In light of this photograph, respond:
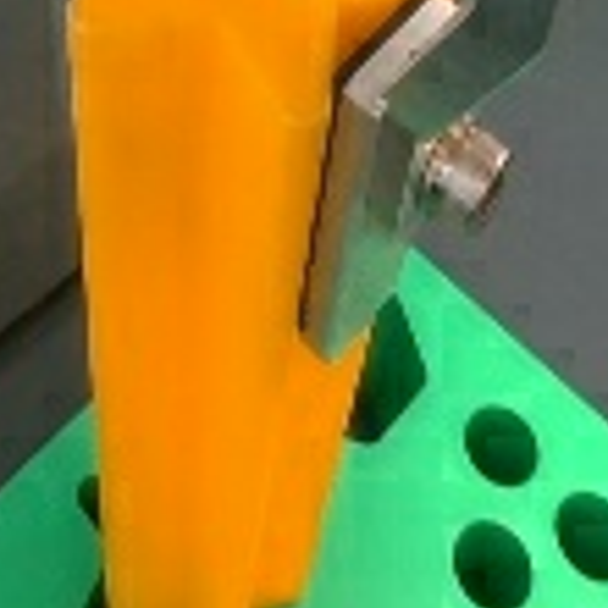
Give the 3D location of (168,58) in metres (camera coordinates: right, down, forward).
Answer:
(-0.019, -0.025, 0.118)

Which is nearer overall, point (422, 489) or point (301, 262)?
point (301, 262)

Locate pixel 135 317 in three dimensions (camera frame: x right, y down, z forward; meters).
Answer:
(-0.029, 0.002, 0.145)

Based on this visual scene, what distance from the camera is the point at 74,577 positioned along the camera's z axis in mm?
229

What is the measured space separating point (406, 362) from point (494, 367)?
0.028 m

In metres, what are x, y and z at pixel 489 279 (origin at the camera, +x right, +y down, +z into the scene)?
(0.073, -0.007, 0.367)

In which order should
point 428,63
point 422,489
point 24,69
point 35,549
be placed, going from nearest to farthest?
point 428,63
point 35,549
point 422,489
point 24,69

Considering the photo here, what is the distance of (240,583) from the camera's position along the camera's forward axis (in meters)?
0.180

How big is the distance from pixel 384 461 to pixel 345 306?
0.136 meters

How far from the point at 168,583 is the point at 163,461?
3.8 centimetres

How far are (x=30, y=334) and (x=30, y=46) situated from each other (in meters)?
0.083

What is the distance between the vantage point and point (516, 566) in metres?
0.257

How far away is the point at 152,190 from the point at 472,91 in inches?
1.87

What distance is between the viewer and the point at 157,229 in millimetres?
135

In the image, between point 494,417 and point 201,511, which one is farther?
point 494,417

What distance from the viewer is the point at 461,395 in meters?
0.275

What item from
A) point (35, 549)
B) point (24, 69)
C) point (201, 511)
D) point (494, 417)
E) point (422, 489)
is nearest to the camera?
point (201, 511)

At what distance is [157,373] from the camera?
0.154 meters

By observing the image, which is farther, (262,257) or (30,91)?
(30,91)

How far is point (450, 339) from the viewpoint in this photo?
284 mm

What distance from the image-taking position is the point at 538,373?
28.2 cm

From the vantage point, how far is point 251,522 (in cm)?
16.9

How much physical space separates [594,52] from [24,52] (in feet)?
0.902
